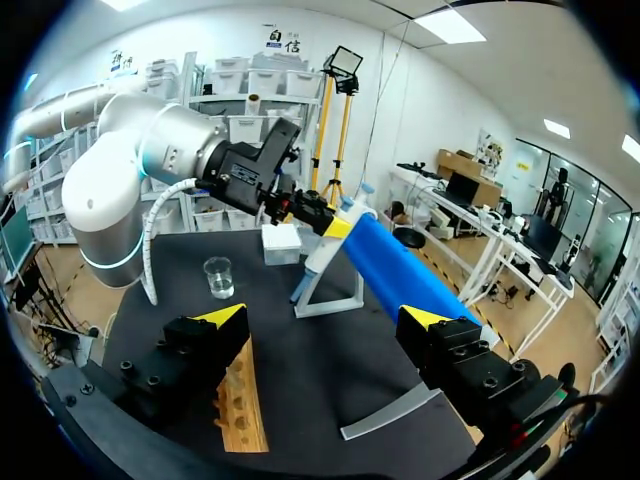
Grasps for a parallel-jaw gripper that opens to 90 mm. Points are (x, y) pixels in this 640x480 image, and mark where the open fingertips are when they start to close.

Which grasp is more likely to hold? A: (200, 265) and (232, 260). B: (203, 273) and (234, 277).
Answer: B

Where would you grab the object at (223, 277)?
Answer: [[202, 278], [236, 271]]

